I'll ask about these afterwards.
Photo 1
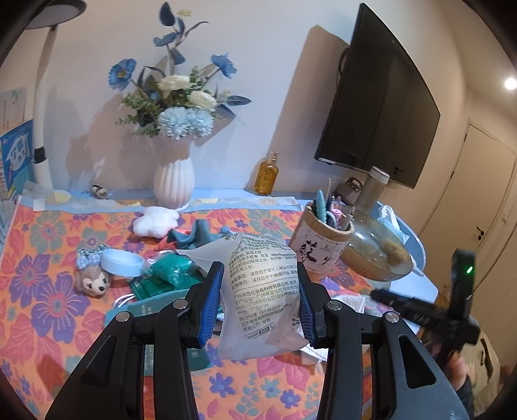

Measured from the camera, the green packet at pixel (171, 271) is 0.22 m away.
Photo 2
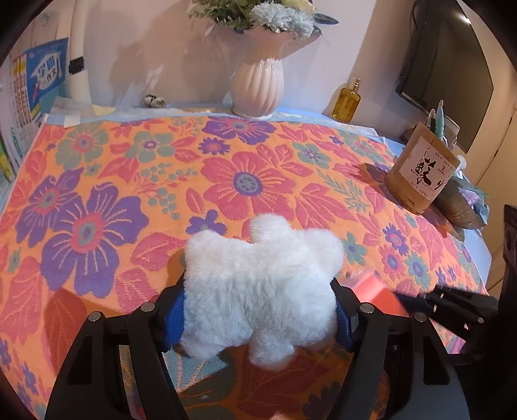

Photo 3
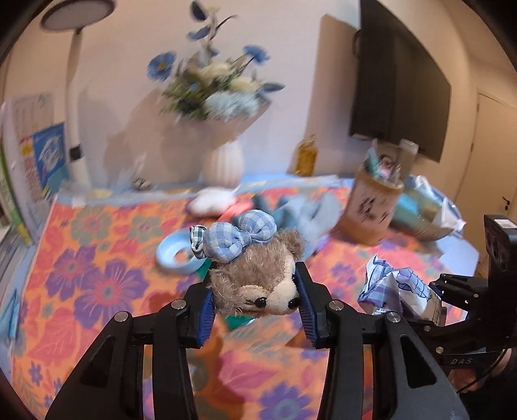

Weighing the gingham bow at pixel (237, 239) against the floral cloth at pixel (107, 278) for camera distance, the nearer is the gingham bow.
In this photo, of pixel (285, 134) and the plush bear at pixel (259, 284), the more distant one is pixel (285, 134).
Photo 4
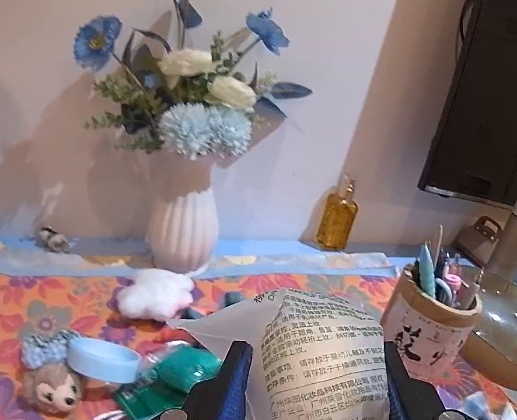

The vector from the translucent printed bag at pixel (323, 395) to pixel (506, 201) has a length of 0.72 m.
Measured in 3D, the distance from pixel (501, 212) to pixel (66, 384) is 0.95 m.
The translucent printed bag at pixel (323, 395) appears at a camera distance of 0.09 m.
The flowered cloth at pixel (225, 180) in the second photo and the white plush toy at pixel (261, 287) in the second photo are 0.14 m apart.
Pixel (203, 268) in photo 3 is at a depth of 0.24 m.
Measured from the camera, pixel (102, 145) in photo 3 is 0.35 m away.
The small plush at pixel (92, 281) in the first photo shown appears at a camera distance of 0.18 m.
